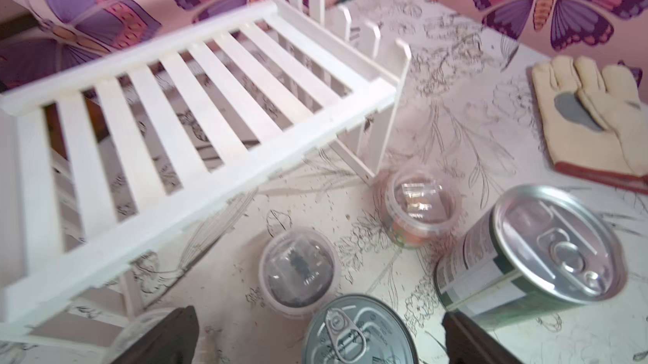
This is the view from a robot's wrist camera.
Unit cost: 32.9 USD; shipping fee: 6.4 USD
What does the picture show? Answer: A white slatted rack, cans, small clear-lidded tubs and a work glove sit on a floral-patterned surface.
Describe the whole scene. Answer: A white slatted rack stands on the left of a pale surface printed with plant drawings, with two pull-tab cans and small clear-lidded tubs nearby. A cream work glove lies at the upper right, and a pink backdrop with purple butterflies is behind. Dark gripper fingers show at the bottom edge.
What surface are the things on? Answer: A white surface with line-drawn flowers
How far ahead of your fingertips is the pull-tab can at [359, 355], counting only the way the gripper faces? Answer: 3.7 cm
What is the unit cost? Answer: 32.9 USD
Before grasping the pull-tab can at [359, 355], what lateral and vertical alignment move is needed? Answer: 2.5 cm right, 8.2 cm down
